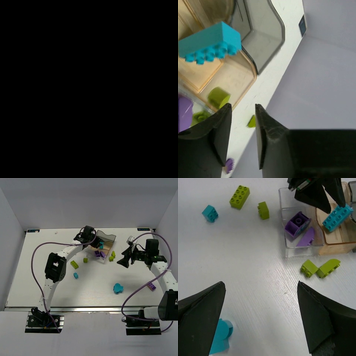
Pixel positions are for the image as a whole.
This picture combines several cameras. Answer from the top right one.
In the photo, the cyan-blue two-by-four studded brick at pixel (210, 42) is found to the left of the gripper.
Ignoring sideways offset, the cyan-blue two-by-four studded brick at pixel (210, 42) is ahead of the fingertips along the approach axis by 4.3 centimetres.
